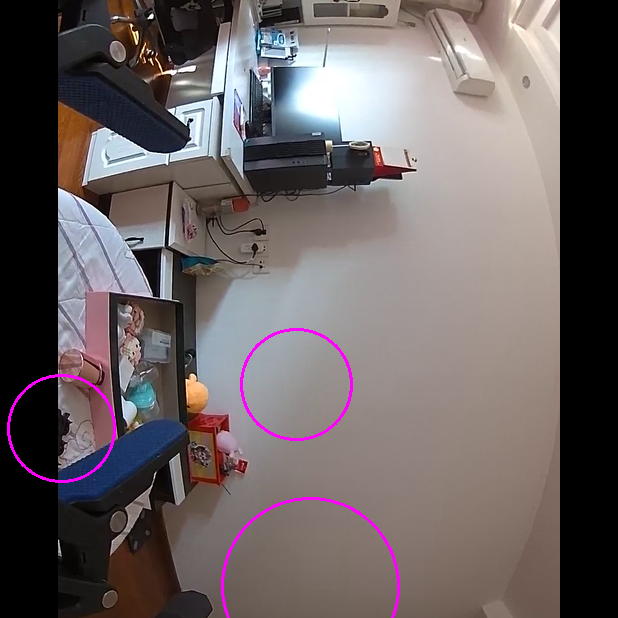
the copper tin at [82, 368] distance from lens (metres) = 0.32
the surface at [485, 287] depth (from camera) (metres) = 1.61
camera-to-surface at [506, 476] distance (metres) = 1.58
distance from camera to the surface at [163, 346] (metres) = 0.57
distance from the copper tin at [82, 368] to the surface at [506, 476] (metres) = 2.24
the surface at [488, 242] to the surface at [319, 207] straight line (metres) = 0.99
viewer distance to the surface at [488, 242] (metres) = 1.62
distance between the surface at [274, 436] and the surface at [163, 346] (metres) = 1.19
